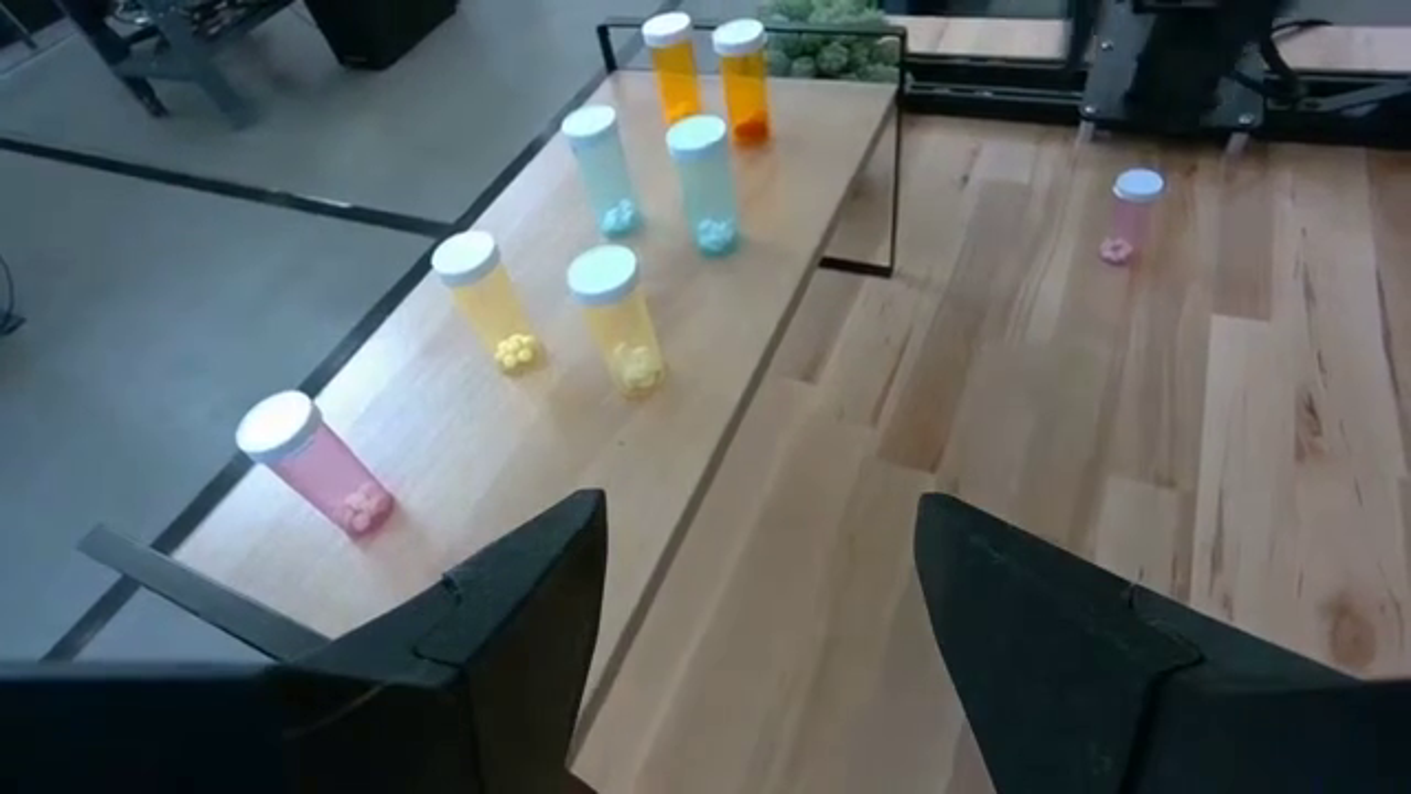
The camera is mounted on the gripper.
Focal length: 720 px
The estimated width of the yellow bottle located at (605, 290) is 0.024 m.
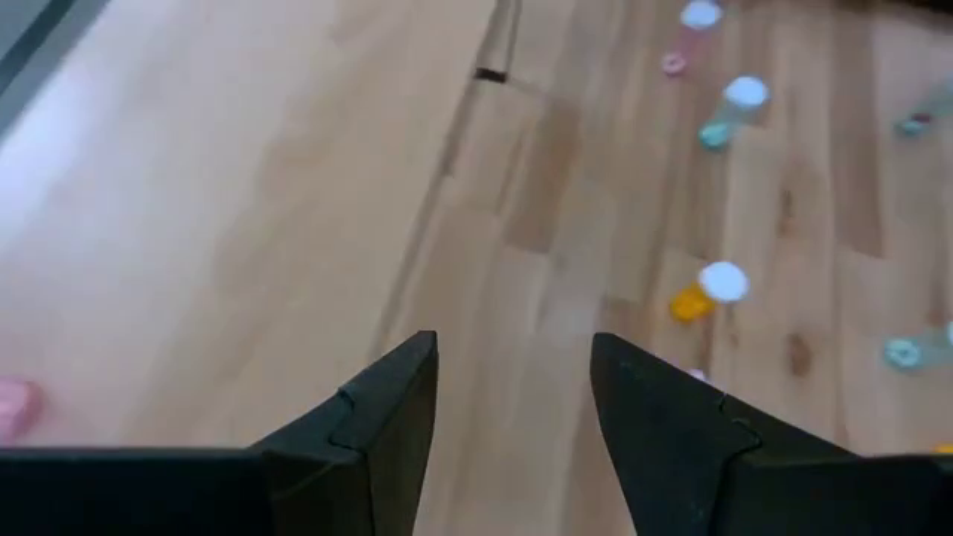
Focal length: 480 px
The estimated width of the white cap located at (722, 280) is 0.030 m.
